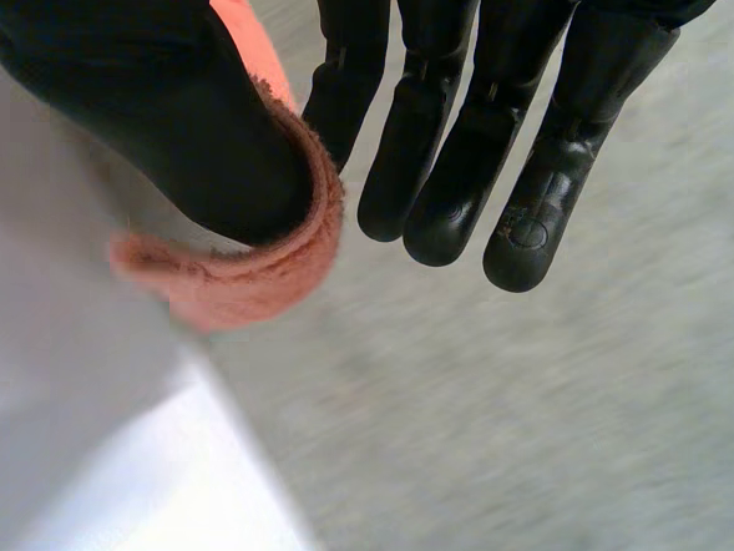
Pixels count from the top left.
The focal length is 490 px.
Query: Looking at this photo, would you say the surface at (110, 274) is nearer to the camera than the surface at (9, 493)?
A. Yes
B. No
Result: B.
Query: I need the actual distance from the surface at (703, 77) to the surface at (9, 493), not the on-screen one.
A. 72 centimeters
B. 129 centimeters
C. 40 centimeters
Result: A.
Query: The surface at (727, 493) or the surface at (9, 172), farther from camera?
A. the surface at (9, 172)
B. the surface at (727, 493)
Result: B.
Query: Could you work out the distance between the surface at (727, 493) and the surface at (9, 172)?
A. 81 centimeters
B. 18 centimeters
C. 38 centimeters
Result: A.
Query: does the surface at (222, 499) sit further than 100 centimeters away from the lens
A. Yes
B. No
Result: B.
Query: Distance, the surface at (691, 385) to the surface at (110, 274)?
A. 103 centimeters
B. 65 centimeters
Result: B.
